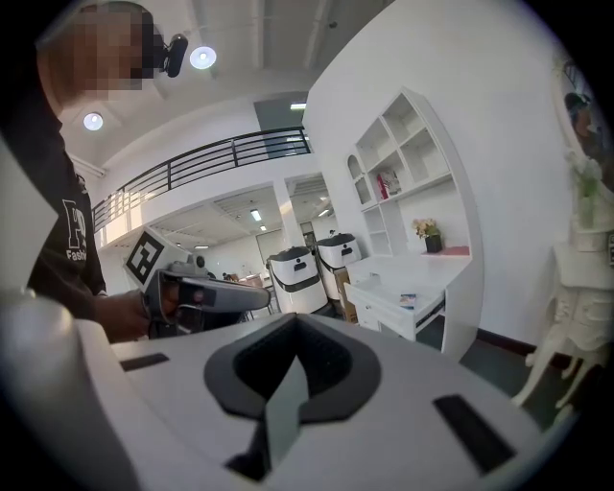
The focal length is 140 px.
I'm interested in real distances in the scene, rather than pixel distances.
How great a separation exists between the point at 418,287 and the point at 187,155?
4.132 metres

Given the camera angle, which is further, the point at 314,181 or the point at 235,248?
the point at 235,248

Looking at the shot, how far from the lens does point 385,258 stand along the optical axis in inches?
50.35

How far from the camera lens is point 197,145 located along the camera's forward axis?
2.429 metres

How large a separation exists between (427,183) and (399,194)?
0.252m

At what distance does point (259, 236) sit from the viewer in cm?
545.1

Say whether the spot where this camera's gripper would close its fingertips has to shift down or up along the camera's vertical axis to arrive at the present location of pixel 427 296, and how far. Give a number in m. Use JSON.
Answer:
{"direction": "down", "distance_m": 0.237}

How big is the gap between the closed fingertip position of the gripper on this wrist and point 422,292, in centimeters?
90.5

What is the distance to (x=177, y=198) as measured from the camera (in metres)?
2.176

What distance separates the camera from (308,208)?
16.068 ft

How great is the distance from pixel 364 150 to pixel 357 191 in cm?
43.5

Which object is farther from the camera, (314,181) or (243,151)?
(314,181)

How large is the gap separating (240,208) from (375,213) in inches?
137.75

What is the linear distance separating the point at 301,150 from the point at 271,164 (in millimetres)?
869

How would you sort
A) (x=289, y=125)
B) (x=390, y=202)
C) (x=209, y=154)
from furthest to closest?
1. (x=289, y=125)
2. (x=209, y=154)
3. (x=390, y=202)

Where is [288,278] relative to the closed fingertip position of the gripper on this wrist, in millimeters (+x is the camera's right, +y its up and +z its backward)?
(-152, -361, -1601)

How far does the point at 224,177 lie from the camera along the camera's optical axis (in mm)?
2371

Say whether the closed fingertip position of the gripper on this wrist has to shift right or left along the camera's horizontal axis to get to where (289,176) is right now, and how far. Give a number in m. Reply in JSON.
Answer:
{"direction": "left", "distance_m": 0.225}

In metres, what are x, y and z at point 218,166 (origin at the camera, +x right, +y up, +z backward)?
(-1.691, 1.580, -2.521)

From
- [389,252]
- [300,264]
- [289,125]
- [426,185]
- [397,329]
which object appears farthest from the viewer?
[289,125]

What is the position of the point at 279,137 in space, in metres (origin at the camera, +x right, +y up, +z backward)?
(-0.488, 2.375, -2.807)

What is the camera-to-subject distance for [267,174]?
251.9cm

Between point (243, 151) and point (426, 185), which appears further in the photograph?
point (243, 151)

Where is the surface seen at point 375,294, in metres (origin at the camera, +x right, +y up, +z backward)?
(0.513, -0.353, -0.916)

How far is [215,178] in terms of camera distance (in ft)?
7.657

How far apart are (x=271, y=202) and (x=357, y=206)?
2782 mm

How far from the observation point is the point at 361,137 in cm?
111.7
